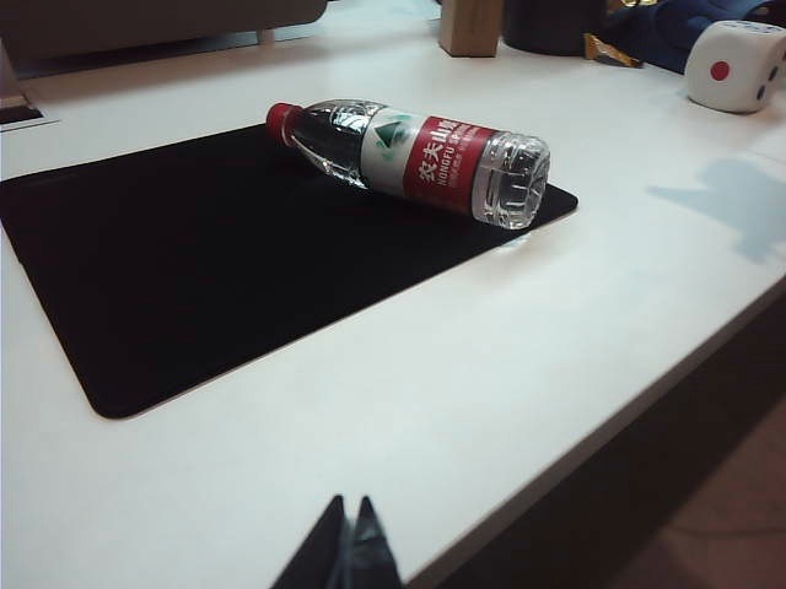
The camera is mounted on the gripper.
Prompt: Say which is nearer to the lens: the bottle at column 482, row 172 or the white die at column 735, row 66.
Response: In this photo, of the bottle at column 482, row 172 and the white die at column 735, row 66, the one closer to the camera is the bottle.

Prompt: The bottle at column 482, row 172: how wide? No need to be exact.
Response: To fit around the bottle at column 482, row 172, the fingers should spread 0.06 meters.

